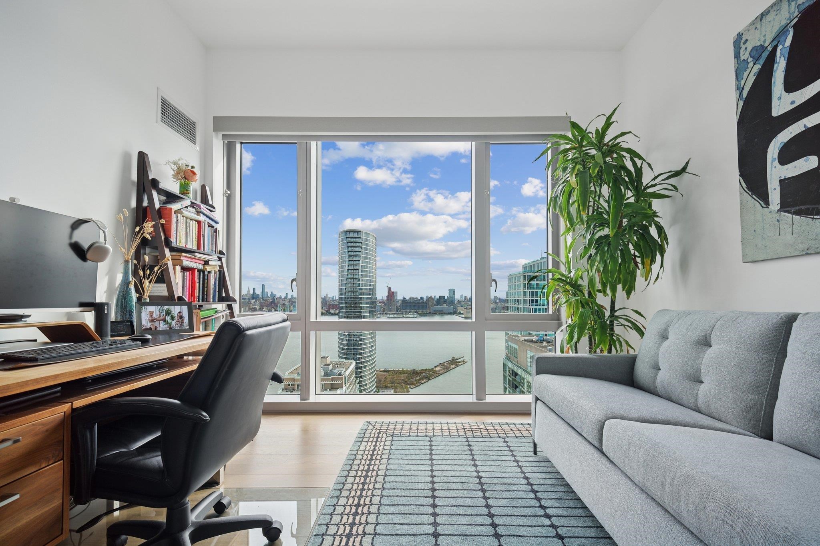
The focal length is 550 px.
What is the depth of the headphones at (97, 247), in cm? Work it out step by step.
Endpoints: (92, 218), (92, 262)
Real size ≈ 19.7 cm
Apparent size = 262 - 218 = 44 px
Distance = focal length × real size / apparent size = 550 × 19.7 / 44 = 246.2 cm
